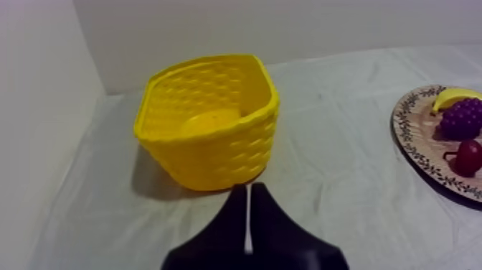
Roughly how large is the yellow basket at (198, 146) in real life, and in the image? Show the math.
Real size ~ 18.4 cm
Edges: (135, 122), (275, 122)
Size in the image = 275 - 135 = 140 px
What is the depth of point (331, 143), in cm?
42.6
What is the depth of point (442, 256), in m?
0.234
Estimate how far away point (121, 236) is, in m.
0.342
